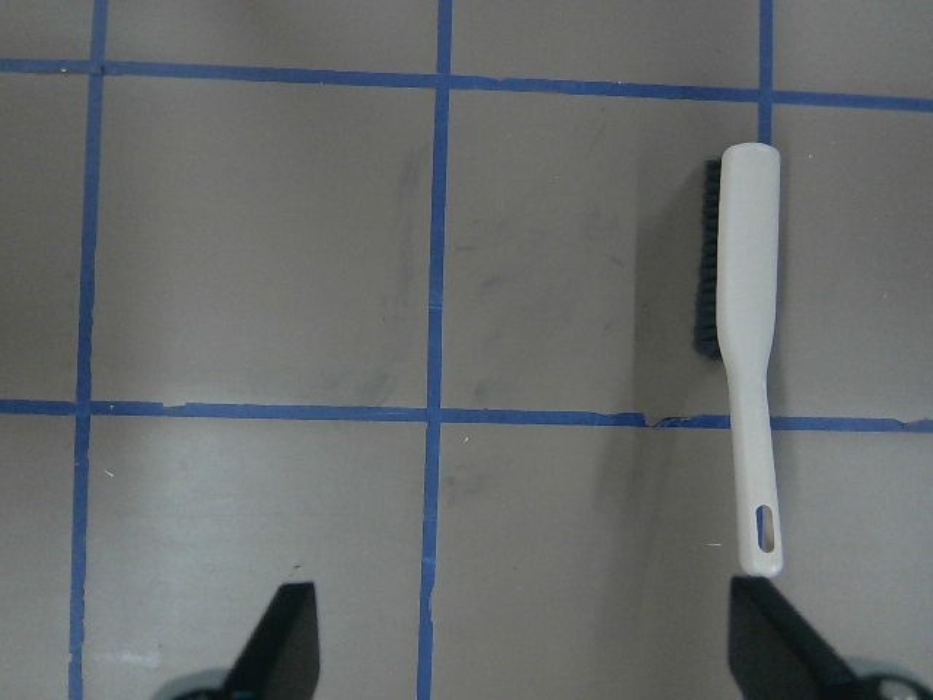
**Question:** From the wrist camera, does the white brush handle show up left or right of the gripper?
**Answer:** right

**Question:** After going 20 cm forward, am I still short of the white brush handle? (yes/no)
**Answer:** Yes.

